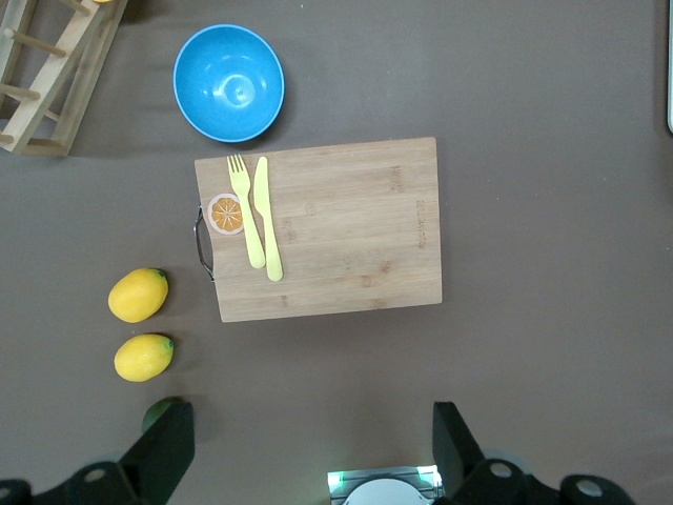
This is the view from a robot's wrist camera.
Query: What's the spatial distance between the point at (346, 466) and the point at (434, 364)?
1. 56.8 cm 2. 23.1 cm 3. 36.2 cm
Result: 2. 23.1 cm
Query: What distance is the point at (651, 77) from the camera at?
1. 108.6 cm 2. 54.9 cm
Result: 2. 54.9 cm
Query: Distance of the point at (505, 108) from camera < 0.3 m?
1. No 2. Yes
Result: 1. No
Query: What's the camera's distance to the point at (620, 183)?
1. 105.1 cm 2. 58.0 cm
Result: 2. 58.0 cm
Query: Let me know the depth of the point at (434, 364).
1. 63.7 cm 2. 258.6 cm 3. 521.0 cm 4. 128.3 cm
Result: 1. 63.7 cm
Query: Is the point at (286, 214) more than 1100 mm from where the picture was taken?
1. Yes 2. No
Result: 2. No
